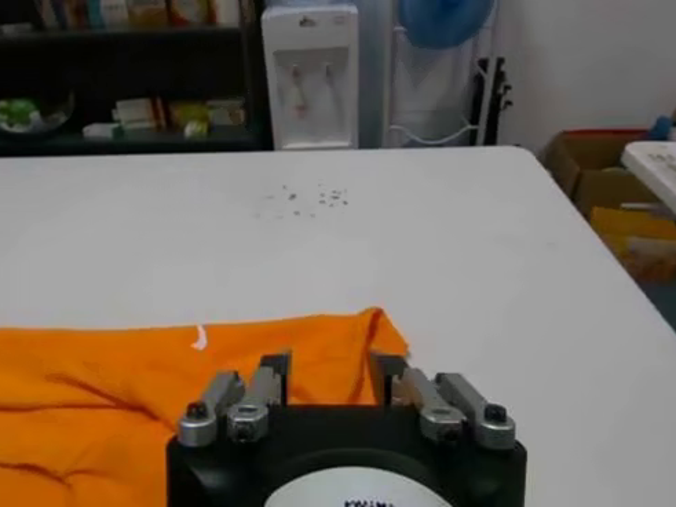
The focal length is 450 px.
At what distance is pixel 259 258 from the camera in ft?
1.561

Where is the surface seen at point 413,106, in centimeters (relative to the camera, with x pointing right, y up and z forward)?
(31.4, 61.4, 191.4)

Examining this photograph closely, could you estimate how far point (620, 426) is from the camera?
1.007ft

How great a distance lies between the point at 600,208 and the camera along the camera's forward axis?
1655 millimetres

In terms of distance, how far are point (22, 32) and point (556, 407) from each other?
2.076 m

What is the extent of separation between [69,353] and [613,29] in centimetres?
209.3

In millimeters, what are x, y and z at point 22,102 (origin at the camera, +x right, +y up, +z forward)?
(-1242, 593, 1686)

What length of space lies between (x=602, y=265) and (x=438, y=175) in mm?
239

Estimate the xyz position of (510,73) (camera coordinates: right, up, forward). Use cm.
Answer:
(68.6, 71.9, 184.6)

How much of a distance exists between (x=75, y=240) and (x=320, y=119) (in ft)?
3.883

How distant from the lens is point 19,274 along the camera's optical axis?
460 millimetres

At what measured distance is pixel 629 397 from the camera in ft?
1.067

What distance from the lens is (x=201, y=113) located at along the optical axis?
179.9 cm

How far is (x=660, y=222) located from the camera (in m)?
1.575

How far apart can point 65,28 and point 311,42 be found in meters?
1.036

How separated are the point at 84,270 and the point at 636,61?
6.917 ft

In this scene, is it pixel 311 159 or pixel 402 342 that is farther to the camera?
pixel 311 159

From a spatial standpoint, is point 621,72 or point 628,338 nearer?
point 628,338

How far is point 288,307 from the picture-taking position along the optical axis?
41.0 centimetres

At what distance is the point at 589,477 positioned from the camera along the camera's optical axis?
0.279 m

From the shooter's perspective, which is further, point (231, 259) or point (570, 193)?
point (570, 193)

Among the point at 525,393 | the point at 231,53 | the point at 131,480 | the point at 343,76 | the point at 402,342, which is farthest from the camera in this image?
the point at 231,53

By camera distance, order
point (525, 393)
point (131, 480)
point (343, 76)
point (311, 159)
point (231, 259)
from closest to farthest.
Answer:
point (131, 480) → point (525, 393) → point (231, 259) → point (311, 159) → point (343, 76)
